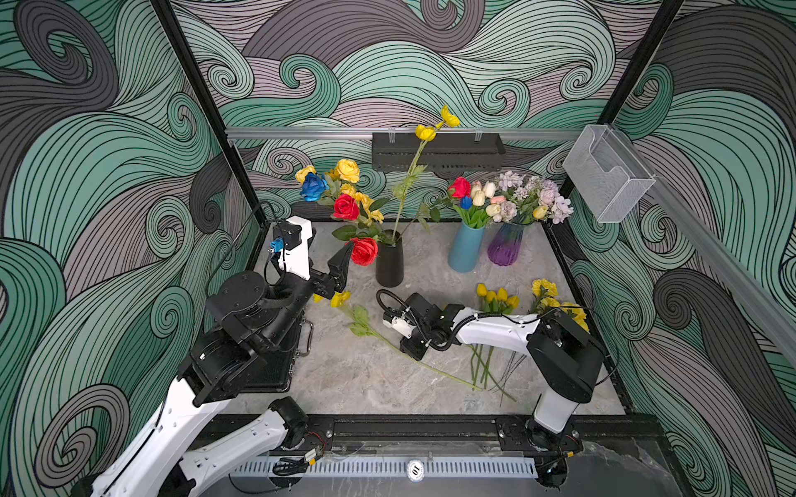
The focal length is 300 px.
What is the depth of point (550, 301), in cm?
94.1
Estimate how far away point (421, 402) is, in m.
0.80
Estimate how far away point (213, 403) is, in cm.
38.5
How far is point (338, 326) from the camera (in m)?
0.95
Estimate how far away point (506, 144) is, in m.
1.03
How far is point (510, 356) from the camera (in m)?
0.87
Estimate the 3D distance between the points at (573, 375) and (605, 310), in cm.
64.8
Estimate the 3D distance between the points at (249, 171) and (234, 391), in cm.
89.0
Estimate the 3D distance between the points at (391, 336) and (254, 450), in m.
0.45
